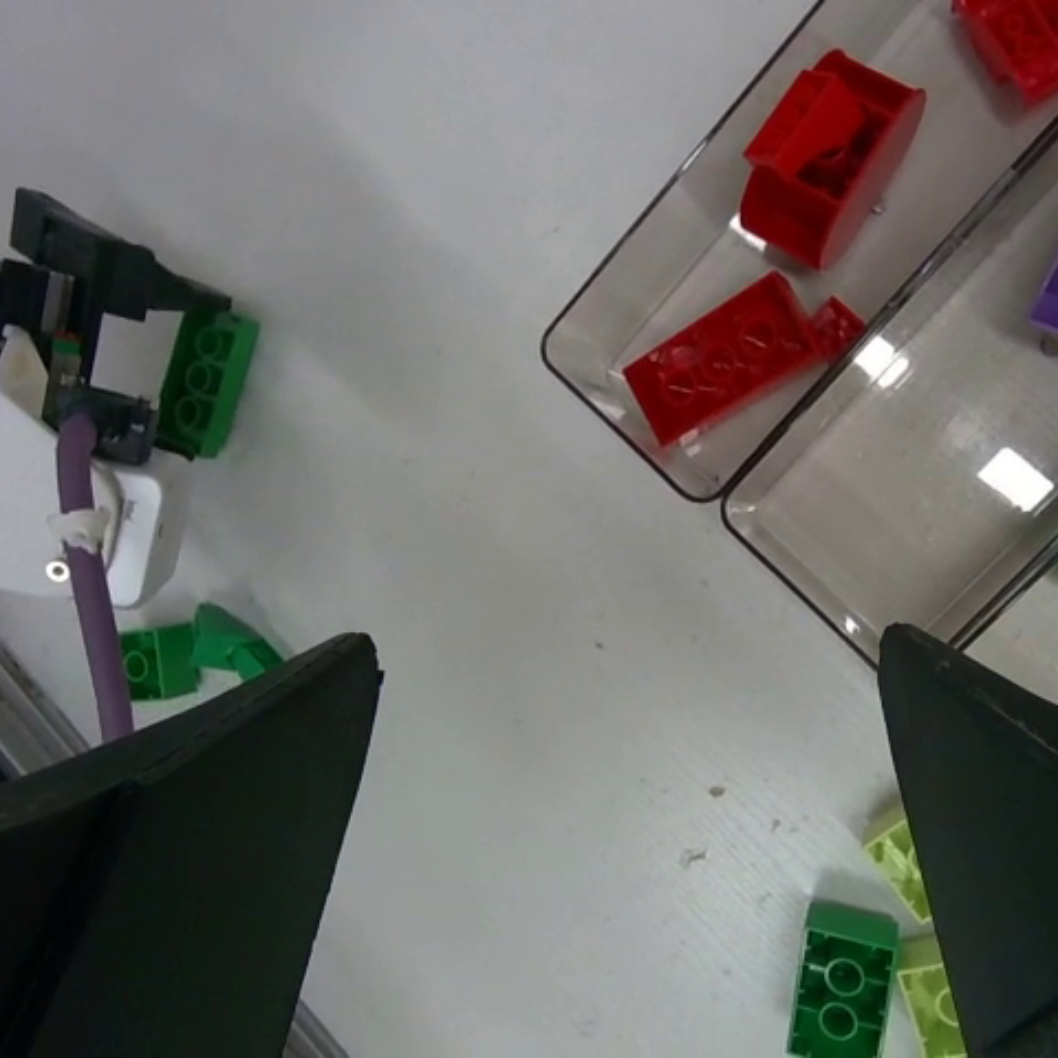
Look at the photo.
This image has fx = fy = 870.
To drag a cursor across this photo from the green brick at (214, 347) to the green lego at (851, 946), which way would you move the mouse, left or right?
Answer:
Right.
If I drag the green brick at (214, 347) straight away from the green lego at (851, 946), which way does it move in the image, left or right?
Answer:
Left.
